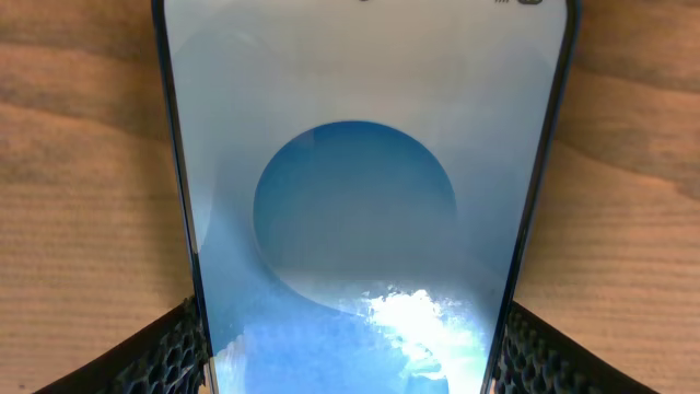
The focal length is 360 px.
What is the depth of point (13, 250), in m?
0.091
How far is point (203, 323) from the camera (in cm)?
8.9
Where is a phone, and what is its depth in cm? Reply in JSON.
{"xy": [363, 108], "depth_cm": 6.9}
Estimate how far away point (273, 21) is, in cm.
6.4
